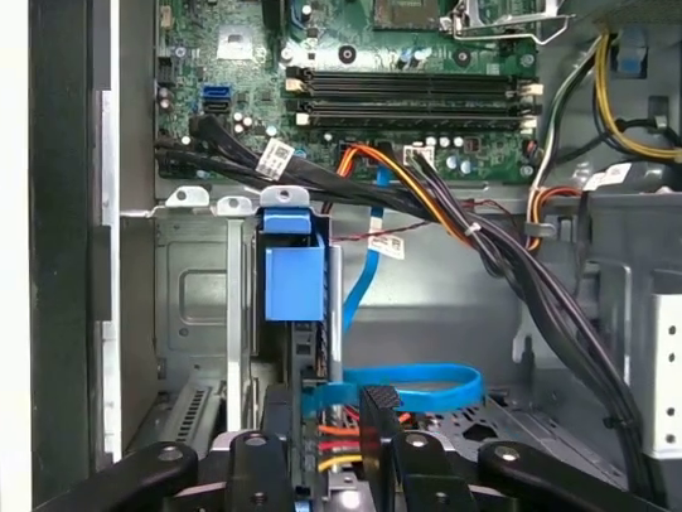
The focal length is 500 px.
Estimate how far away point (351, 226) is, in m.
0.289
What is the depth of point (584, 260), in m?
0.259
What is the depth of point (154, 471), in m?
0.099
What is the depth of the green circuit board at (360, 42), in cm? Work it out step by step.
Actual size ≈ 24.4 cm
Edges: (158, 39), (535, 46)
Size in the image = √((535 − 158)² + (46 − 39)²) = 377 px
Distance from the camera = focal length × actual size ÷ size in the image = 500 × 24.4 ÷ 377 = 32.4 cm
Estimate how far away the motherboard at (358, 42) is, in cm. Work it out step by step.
Actual size ≈ 24.5 cm
Edges: (157, 39), (536, 45)
Size in the image = √((536 − 157)² + (45 − 39)²) = 379 px
Distance from the camera = focal length × actual size ÷ size in the image = 500 × 24.5 ÷ 379 = 32.3 cm
